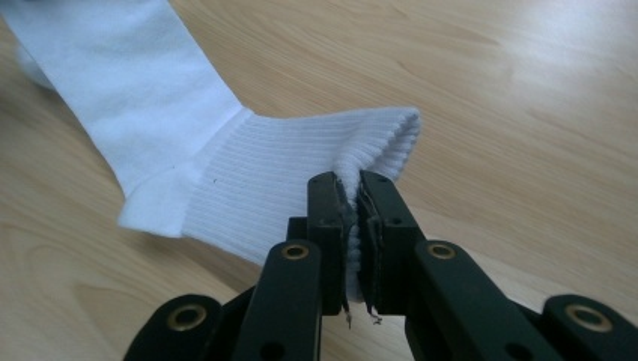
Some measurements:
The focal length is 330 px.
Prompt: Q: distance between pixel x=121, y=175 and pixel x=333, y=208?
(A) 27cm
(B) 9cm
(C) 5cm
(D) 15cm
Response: D

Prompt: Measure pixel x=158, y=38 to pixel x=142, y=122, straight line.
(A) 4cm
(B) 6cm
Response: B

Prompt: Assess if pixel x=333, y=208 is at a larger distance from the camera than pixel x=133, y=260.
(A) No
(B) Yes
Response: A

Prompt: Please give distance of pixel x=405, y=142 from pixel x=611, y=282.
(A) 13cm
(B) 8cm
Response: A

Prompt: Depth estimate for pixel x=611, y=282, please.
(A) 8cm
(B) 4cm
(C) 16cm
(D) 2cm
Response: C

